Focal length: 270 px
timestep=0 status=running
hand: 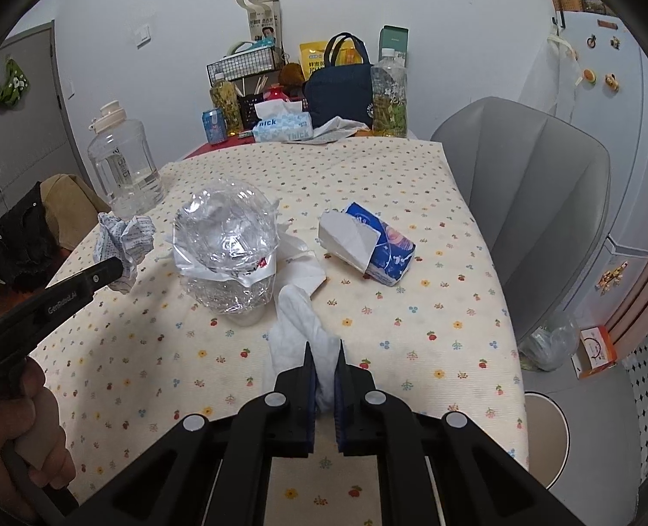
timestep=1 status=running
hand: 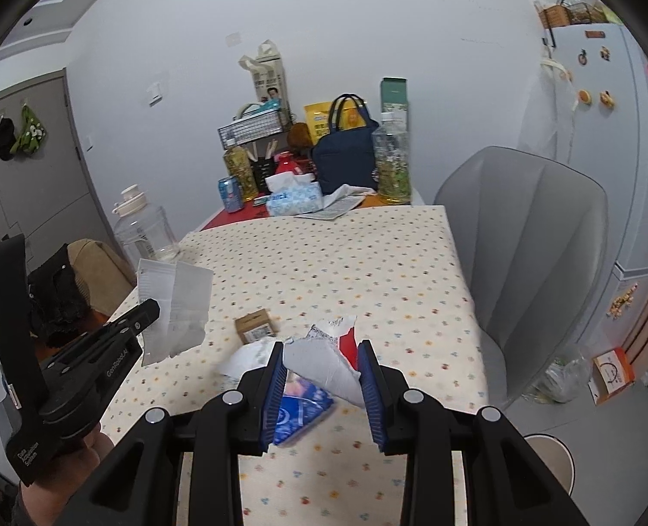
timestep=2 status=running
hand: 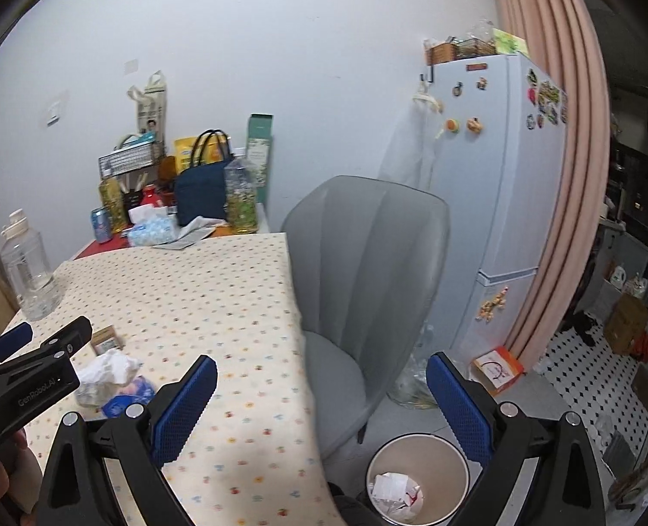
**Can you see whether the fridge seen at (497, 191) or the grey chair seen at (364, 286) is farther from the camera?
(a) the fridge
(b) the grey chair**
a

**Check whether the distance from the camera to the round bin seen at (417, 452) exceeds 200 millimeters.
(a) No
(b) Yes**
b

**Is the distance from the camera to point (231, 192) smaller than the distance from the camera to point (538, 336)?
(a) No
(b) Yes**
b

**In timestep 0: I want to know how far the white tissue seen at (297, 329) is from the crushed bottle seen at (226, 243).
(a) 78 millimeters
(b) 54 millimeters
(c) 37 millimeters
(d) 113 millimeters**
a

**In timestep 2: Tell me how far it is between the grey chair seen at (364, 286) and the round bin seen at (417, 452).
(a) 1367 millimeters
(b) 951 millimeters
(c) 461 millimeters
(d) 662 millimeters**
c

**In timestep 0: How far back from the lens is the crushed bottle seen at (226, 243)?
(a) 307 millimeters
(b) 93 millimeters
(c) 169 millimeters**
c

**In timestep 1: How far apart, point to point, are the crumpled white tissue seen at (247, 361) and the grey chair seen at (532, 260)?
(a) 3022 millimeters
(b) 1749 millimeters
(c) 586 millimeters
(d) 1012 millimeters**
c

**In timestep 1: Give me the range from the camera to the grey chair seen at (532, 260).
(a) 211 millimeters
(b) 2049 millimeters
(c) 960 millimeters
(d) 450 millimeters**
d

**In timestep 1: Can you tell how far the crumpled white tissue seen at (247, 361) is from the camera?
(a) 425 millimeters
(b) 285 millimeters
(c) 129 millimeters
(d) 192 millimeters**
b

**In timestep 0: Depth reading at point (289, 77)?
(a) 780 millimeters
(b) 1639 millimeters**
a

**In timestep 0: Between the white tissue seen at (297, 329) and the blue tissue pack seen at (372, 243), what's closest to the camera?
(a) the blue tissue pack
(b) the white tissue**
b

